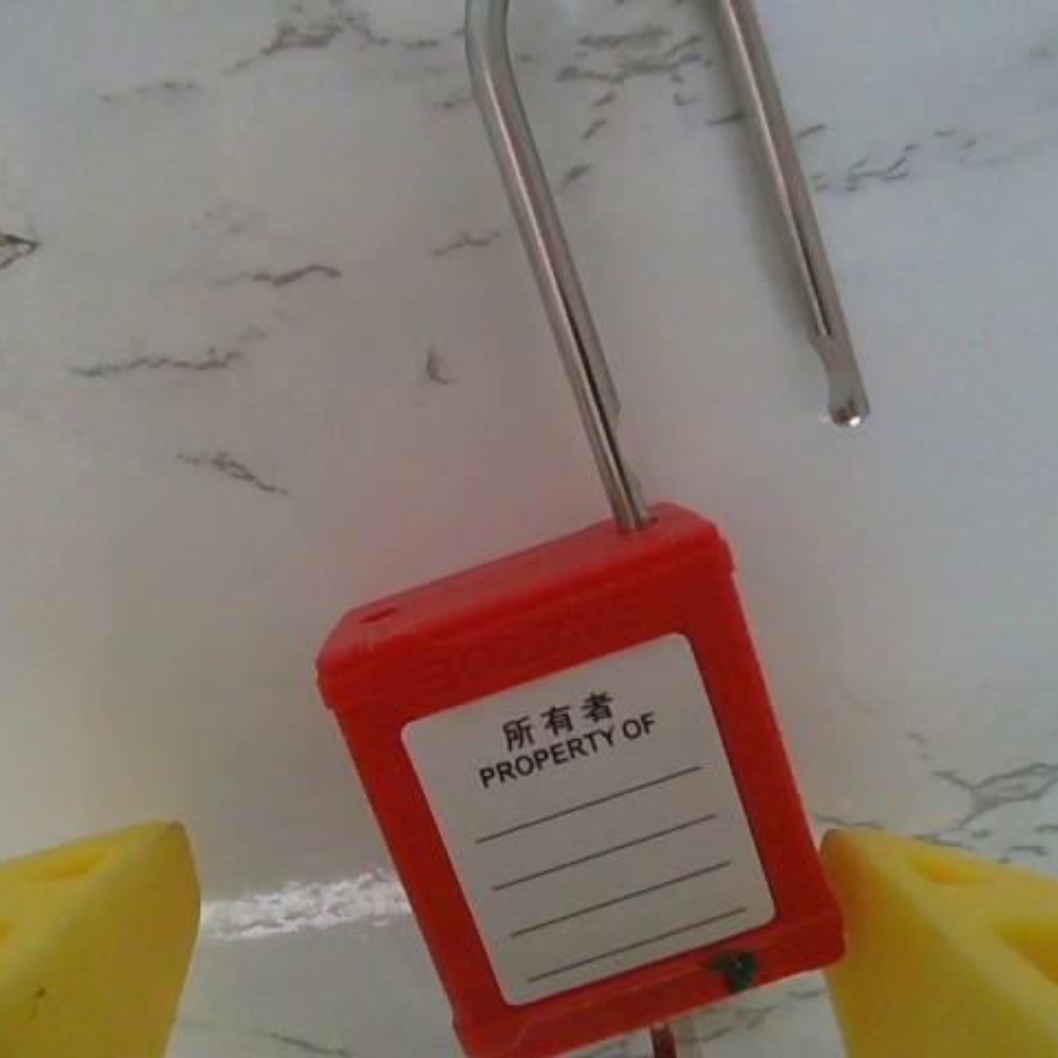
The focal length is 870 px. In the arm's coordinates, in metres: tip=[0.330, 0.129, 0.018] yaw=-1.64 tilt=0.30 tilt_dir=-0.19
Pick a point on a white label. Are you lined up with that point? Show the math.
White label: at (589, 827)
Where the gripper would land: (505, 871)
Offset right in the picture: about 0.007 m
Offset up in the picture: about 0.012 m
Picture right, in the arm's axes = (cos(yaw), sin(yaw)) = (cos(-1.64), sin(-1.64)) = (-0.069, -0.998)
Picture up, in the arm's axes = (-sin(yaw), cos(yaw)) = (0.998, -0.069)
Move = offset right * picture right + offset up * picture up = 0.007 * (-0.069, -0.998) + 0.012 * (0.998, -0.069) = (0.011, -0.008) m
Goal = tip + move = (0.330, 0.129) + (0.011, -0.008) = (0.341, 0.121) m
Length of the move = sqrt(0.011^2 + (-0.008)^2) = 0.014 m
Lined up (within 0.02 m)? 0.014 < 0.02, so yes
